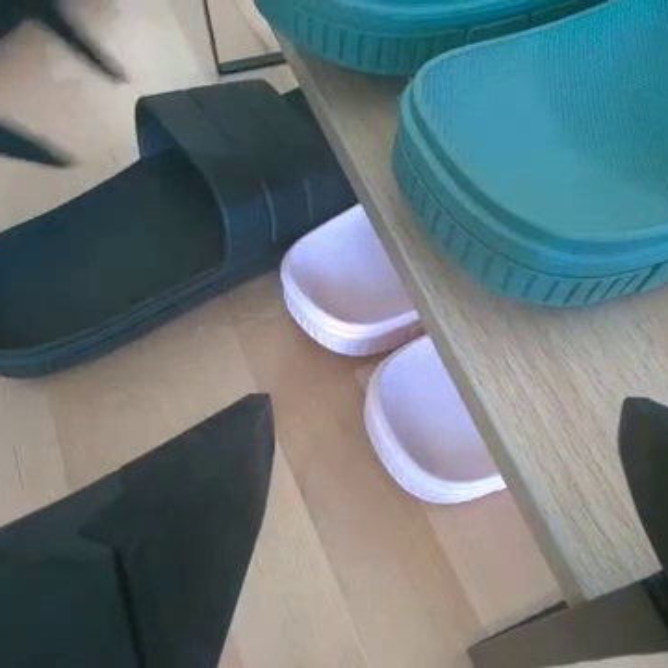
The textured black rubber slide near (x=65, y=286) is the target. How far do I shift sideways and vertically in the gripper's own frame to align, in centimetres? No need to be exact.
18 to the left and 3 down
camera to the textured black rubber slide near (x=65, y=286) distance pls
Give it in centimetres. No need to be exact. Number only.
31
